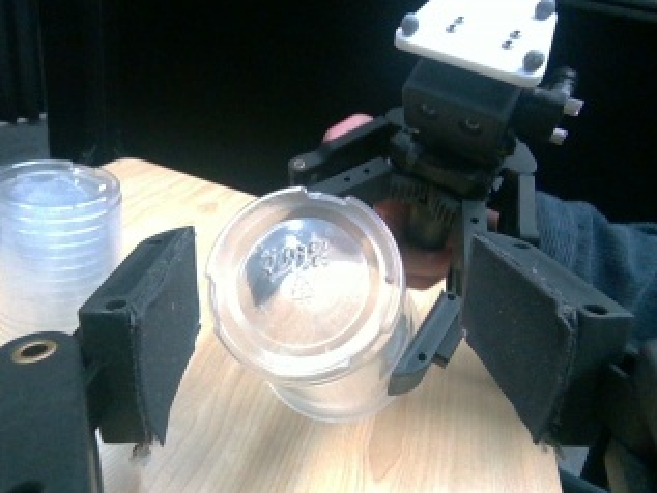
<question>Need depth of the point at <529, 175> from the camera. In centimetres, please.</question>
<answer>20.7 centimetres</answer>
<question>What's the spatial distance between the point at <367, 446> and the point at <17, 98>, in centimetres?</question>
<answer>266.8 centimetres</answer>
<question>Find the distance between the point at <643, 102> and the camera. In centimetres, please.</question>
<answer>90.1 centimetres</answer>
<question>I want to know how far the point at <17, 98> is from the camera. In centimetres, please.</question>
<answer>220.7 centimetres</answer>
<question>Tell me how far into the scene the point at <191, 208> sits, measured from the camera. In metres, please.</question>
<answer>0.582 metres</answer>
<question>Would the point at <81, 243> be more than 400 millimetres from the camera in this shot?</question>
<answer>no</answer>
